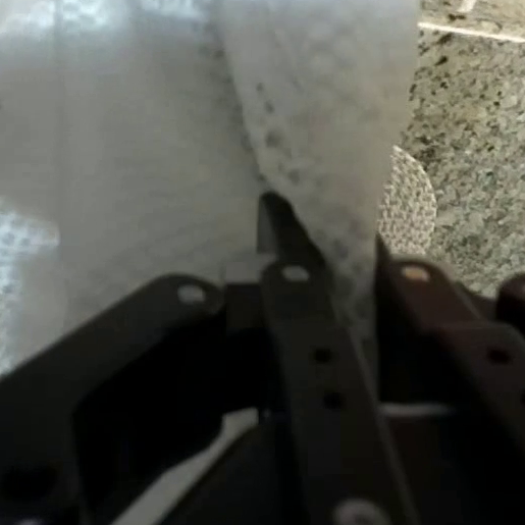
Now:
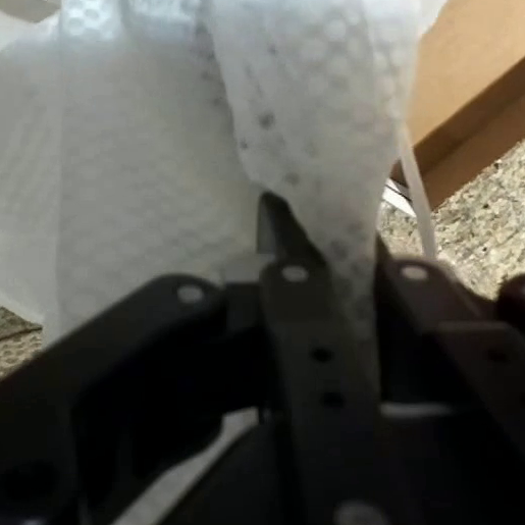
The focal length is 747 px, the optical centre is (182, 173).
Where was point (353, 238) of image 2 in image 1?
on the gripper
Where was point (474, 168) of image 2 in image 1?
out of view
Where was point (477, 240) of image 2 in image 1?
out of view
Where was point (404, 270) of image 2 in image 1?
on the gripper
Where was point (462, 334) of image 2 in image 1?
on the gripper
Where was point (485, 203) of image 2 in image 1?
out of view
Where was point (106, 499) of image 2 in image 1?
on the gripper
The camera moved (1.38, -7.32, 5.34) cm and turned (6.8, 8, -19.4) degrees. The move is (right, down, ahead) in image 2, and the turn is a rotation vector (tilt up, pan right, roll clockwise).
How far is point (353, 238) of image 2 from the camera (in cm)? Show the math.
In image 1: it moves with the camera, so can't triangulate
Depth by eye ≈ 14.3 cm
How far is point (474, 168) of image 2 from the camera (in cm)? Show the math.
In image 1: out of view, so can't triangulate
Depth by eye ≈ 67.2 cm
